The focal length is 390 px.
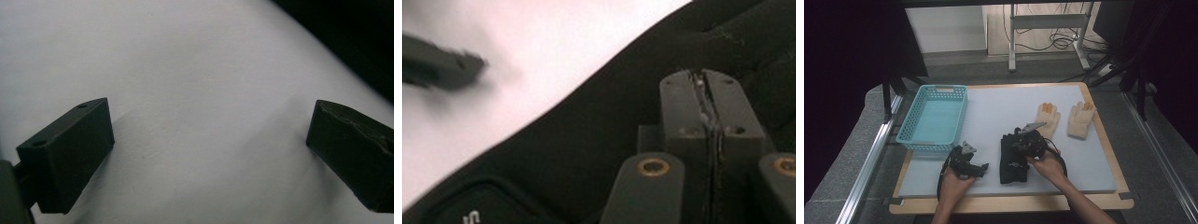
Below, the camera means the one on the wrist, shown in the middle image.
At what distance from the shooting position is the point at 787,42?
0.504 ft

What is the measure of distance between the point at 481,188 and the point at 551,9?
0.312ft

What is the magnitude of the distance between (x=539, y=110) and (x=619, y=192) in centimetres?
12.2

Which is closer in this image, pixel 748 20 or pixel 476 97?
pixel 748 20

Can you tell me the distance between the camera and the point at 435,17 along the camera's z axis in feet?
0.715

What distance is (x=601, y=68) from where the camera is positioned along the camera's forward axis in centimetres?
17.6

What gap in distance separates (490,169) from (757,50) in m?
0.120

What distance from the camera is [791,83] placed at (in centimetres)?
13.7

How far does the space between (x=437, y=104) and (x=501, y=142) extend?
4.2 cm

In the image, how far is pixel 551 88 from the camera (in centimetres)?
18.5

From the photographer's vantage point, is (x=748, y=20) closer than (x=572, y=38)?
Yes

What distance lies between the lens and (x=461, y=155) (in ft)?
0.599

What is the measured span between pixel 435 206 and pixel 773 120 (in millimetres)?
125

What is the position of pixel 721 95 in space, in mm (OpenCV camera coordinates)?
(29, -4, 89)

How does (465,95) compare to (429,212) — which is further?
(465,95)

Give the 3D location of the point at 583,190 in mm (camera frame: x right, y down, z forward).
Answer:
(-5, 29, 149)

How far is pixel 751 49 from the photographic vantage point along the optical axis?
6.08 inches

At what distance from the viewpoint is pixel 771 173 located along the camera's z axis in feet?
0.215

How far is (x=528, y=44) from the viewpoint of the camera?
19.7cm

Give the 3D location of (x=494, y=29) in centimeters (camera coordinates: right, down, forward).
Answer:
(-5.2, -4.2, 20.6)

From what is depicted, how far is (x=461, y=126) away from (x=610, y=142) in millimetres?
72
